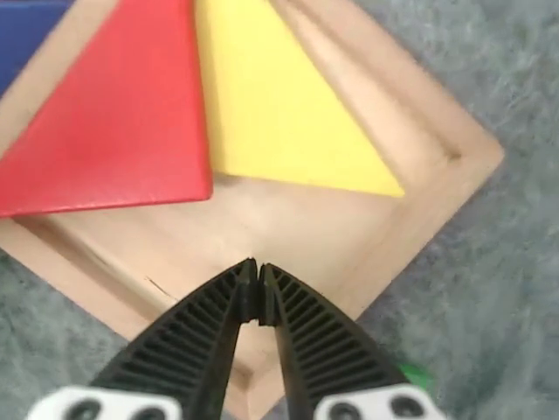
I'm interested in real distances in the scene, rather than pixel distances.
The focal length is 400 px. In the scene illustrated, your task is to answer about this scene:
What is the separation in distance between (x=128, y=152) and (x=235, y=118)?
0.118 ft

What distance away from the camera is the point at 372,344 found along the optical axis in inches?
3.56

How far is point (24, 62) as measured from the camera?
0.398 ft

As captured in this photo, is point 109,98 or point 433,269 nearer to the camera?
point 109,98

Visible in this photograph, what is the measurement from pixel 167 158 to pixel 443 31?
0.099m

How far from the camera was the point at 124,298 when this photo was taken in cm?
13.9

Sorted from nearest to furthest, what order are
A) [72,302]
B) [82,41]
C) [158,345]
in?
1. [158,345]
2. [82,41]
3. [72,302]

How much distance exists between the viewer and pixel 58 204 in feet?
0.419

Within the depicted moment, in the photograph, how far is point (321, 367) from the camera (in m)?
0.085

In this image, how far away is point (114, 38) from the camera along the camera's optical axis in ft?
0.398

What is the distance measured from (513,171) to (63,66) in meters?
0.152

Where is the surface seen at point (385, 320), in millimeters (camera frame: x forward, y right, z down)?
(148, 41, 43)

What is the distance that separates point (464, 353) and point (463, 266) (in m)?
0.034

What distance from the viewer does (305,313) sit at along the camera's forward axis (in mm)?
103

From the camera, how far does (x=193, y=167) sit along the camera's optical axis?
12.7cm

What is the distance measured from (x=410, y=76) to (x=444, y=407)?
0.409 feet

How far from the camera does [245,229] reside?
0.139 metres

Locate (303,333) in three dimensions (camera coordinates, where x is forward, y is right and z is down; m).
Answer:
(0.097, 0.007, 0.031)

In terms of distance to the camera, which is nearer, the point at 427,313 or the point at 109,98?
the point at 109,98

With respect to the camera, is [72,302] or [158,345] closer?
[158,345]

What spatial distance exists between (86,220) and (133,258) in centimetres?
2.1

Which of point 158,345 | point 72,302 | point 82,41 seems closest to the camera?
point 158,345

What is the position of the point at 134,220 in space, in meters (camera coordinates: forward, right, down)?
(0.138, -0.049, 0.005)
